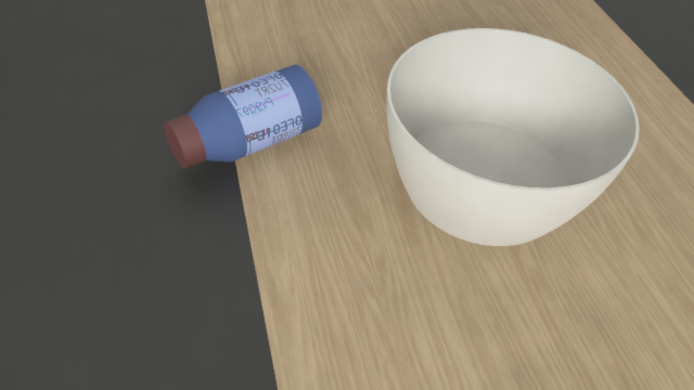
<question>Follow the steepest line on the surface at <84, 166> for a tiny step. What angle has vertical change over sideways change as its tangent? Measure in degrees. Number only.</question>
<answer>0</answer>
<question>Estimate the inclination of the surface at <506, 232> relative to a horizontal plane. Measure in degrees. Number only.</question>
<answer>72</answer>
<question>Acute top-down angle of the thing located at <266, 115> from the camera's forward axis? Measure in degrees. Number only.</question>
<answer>52</answer>
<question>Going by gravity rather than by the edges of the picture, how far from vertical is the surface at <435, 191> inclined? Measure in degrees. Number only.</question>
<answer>12</answer>
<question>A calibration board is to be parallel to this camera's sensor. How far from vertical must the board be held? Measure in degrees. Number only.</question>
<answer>48</answer>
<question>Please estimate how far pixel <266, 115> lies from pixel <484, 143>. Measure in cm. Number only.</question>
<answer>14.5</answer>
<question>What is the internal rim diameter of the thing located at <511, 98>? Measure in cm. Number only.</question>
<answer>13.4</answer>
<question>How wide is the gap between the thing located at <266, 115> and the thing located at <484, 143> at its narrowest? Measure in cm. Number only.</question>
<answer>4.7</answer>
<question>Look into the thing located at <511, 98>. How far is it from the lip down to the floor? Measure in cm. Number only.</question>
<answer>6.2</answer>
